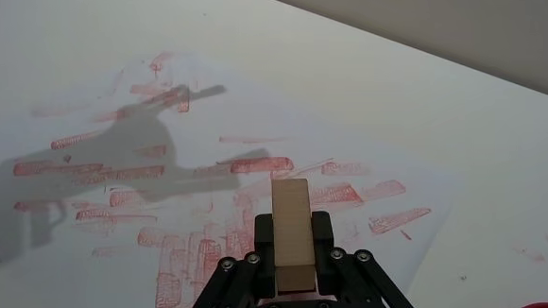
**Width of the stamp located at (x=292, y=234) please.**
1.5cm

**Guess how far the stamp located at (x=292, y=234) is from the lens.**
14.5cm

